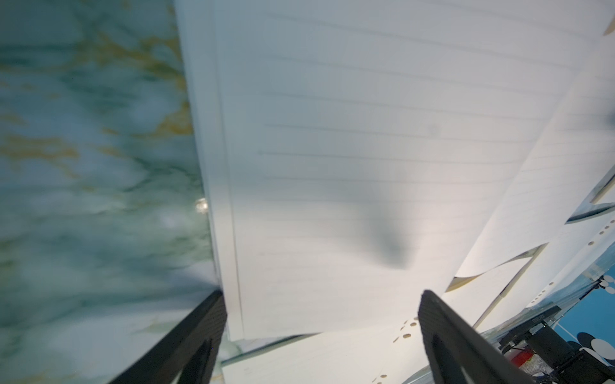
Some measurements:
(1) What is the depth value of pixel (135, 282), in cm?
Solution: 7.6 cm
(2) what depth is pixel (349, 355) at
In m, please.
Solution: 0.180 m
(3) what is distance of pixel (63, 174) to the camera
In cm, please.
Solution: 5.4 cm
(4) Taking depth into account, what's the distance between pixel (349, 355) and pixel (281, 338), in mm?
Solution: 80 mm
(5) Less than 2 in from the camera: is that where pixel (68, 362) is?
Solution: Nope
